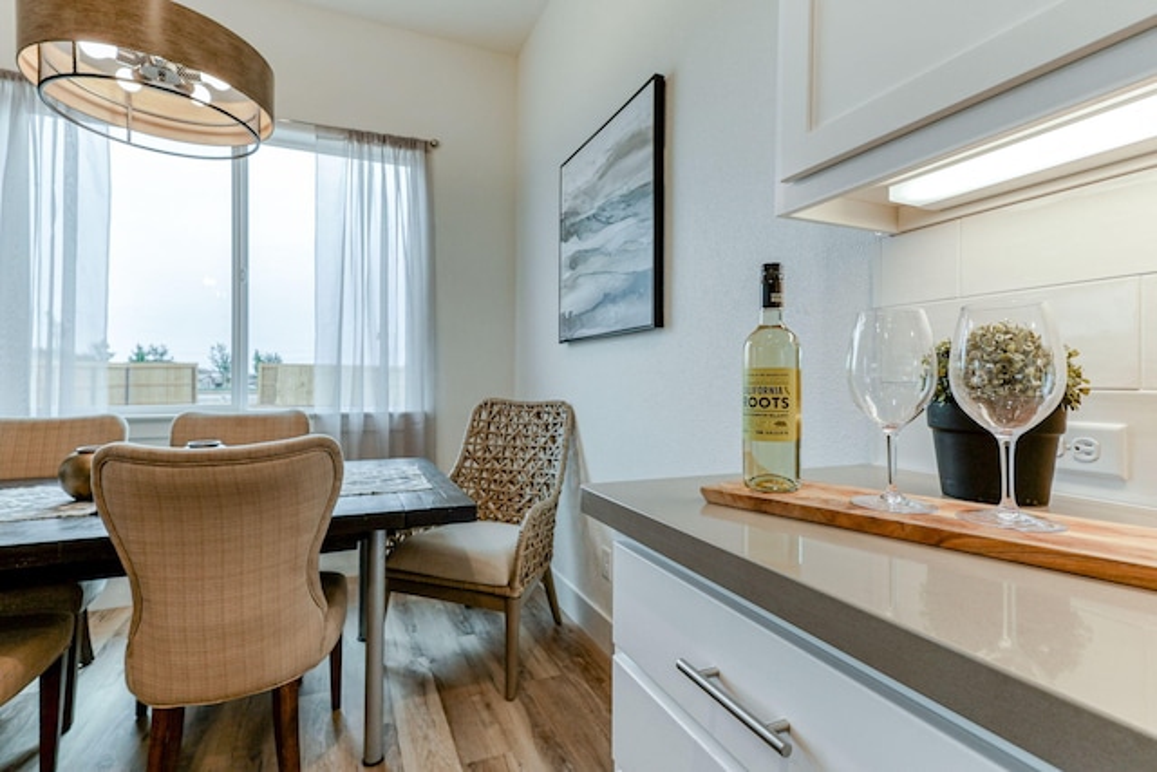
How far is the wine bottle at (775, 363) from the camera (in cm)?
82.3
